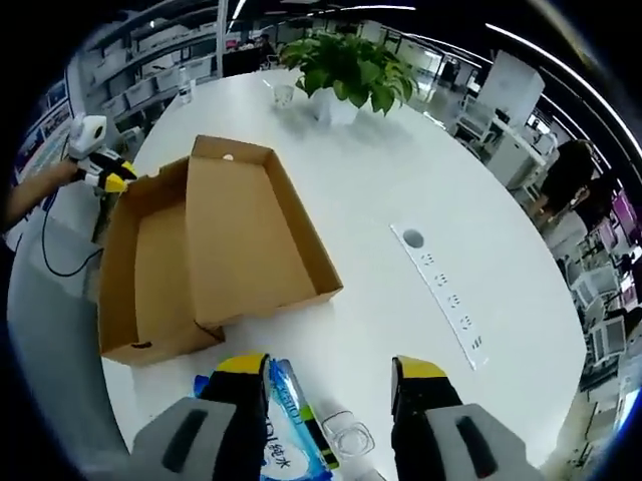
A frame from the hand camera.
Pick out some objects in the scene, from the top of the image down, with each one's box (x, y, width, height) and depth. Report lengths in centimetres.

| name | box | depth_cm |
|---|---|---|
| clear glass cup | [273, 85, 21, 23] | 53.5 |
| white office chair | [450, 95, 45, 47] | 188.3 |
| brown cardboard box | [99, 135, 243, 230] | 23.0 |
| white power strip | [390, 224, 98, 146] | 31.7 |

